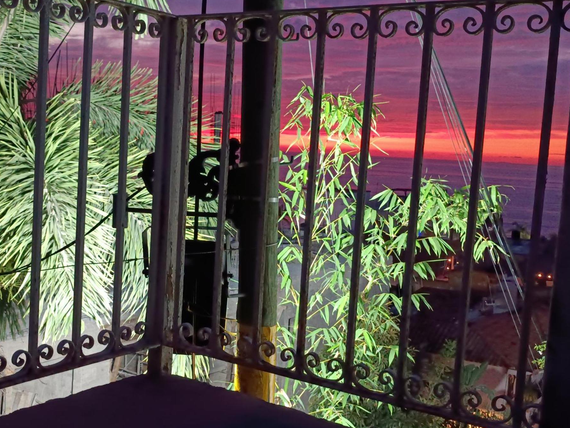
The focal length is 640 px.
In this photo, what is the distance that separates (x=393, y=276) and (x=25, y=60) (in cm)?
432

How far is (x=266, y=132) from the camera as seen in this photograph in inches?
75.7

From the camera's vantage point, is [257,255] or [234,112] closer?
[257,255]

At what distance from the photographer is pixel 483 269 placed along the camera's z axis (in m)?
4.15

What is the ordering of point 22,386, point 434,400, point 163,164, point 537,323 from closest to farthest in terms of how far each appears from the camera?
point 163,164
point 537,323
point 434,400
point 22,386

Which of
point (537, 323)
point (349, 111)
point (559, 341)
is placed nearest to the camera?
point (559, 341)

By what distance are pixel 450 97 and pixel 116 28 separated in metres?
1.48

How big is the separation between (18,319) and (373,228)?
4.59 m

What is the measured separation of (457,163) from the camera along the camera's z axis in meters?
3.31

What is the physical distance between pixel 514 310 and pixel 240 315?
2.52m

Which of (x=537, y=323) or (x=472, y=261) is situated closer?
(x=472, y=261)

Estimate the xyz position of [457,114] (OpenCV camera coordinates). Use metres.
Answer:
(0.69, -0.40, 2.58)

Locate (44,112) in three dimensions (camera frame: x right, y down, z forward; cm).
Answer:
(-64, -27, 168)

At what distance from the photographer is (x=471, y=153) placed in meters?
1.75

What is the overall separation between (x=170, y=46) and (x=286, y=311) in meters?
5.11

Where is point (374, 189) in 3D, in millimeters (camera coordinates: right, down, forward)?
(519, -141, 3730)

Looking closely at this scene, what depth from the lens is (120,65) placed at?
22.0ft

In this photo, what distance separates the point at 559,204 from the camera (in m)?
1.54

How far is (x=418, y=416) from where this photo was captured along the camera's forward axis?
525cm

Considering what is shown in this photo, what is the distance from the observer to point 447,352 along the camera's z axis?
5307 mm

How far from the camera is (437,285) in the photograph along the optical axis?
385 cm

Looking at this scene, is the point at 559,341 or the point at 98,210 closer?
the point at 559,341

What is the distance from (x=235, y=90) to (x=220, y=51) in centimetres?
313
